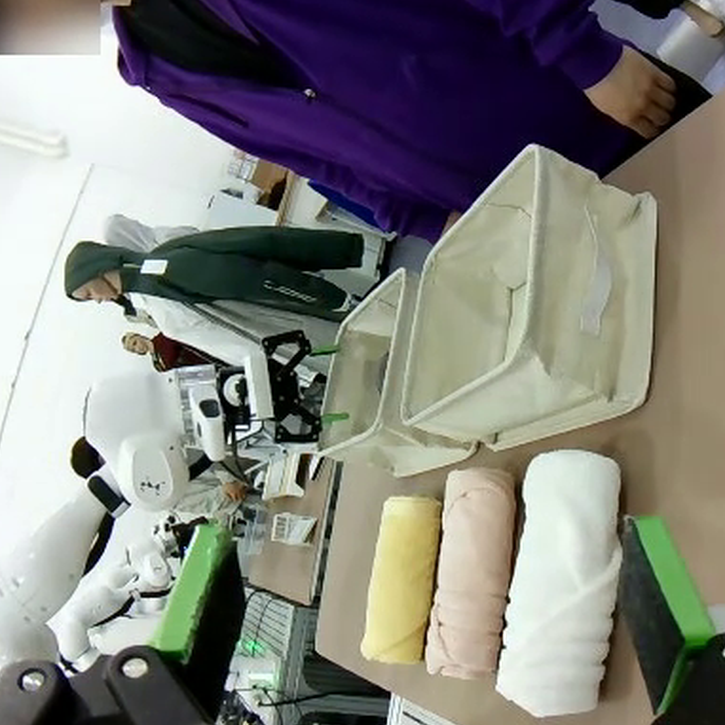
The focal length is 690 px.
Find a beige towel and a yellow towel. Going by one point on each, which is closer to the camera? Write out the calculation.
Beige towel: at (477, 515), depth ≈ 67.1 cm
Yellow towel: at (397, 600), depth ≈ 80.3 cm
Depths: 67.1 < 80.3
Closer: beige towel
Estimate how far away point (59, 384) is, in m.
5.027
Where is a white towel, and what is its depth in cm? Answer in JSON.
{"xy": [566, 574], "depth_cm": 50.4}
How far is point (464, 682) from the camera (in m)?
0.707
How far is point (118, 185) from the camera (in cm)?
528.9
